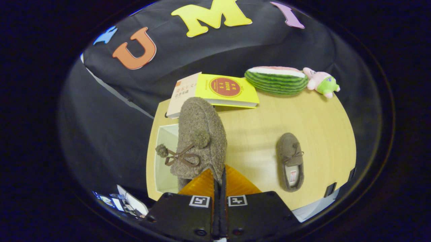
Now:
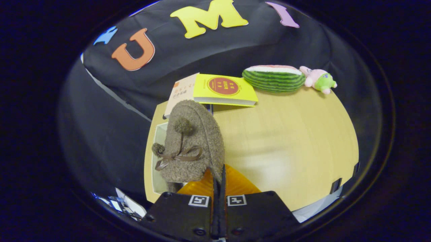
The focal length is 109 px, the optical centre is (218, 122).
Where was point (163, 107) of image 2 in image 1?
[165, 105]
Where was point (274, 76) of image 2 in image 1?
[276, 79]
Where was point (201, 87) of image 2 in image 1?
[202, 88]
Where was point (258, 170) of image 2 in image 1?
[256, 171]
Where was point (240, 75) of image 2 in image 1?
[242, 75]
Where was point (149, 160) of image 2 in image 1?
[152, 158]
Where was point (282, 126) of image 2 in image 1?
[282, 129]
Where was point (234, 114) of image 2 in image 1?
[235, 115]
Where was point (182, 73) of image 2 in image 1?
[184, 71]
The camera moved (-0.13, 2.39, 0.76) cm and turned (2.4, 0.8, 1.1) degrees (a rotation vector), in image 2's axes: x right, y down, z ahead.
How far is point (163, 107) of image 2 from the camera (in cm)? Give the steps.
Match in image 1: (165, 105)
Lens distortion: too large to triangulate
Depth by eye ≈ 72.3 cm
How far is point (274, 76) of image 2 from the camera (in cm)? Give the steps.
Match in image 1: (276, 79)
Lens distortion: too large to triangulate
Depth by eye ≈ 35.4 cm
